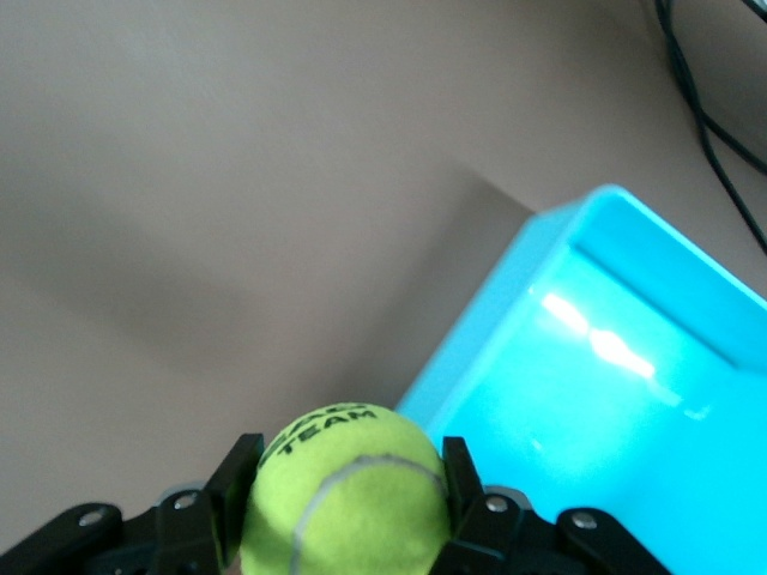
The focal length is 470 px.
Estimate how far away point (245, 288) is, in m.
0.34
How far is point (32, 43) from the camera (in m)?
0.30
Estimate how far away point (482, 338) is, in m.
0.28
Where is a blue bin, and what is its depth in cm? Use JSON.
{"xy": [597, 376], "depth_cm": 37.5}
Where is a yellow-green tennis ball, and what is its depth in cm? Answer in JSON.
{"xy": [350, 494], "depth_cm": 12.4}
